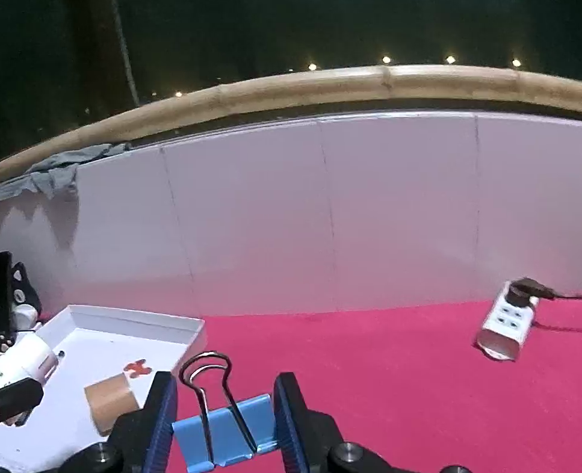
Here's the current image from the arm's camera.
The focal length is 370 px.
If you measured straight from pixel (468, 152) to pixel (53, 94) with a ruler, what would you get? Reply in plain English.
Straight line: 71.6 cm.

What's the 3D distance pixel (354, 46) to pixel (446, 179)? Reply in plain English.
Looks like 29.8 cm.

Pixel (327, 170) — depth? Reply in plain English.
Somewhere near 43.3 cm.

